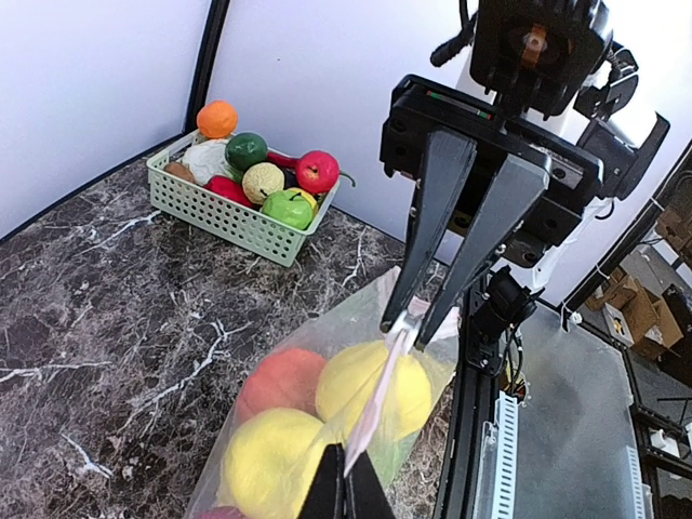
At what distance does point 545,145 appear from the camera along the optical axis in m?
0.137

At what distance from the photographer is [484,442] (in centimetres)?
45.9

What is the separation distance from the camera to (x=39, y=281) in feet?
1.287

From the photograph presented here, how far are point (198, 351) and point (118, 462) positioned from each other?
17.0 centimetres

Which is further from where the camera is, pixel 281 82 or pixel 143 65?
pixel 281 82

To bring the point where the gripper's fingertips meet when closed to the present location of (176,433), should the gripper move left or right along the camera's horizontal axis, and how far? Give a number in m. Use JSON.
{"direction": "left", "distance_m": 0.174}

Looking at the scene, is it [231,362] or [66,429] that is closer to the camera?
[66,429]

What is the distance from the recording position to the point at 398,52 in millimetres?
618

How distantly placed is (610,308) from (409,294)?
3.455m

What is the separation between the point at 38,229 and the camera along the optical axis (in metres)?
0.445

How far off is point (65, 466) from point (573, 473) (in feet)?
2.323

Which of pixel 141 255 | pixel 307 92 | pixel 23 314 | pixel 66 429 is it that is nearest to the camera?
pixel 66 429

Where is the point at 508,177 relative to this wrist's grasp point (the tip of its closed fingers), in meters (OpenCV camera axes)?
(0.061, -0.085, 0.033)

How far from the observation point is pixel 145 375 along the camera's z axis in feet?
1.232

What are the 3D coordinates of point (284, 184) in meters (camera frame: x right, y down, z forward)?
(-0.091, -0.134, 0.637)

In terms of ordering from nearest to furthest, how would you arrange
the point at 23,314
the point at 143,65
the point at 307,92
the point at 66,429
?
the point at 66,429, the point at 23,314, the point at 143,65, the point at 307,92

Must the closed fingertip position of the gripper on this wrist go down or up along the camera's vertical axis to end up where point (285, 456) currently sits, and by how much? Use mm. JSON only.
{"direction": "down", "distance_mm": 50}

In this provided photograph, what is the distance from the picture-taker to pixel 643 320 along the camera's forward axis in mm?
2370

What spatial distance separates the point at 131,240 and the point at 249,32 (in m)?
0.501

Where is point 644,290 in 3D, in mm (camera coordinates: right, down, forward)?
(2749, 260, 2505)

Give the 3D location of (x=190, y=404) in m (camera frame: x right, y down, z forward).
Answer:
(-0.164, 0.161, 0.374)

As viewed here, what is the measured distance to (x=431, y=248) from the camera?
0.426 ft

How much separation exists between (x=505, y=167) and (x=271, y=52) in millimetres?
719

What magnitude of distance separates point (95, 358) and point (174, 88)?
0.598 metres

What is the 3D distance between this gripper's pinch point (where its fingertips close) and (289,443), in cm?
10.1

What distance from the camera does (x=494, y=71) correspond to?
0.337ft

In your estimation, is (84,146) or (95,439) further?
(84,146)
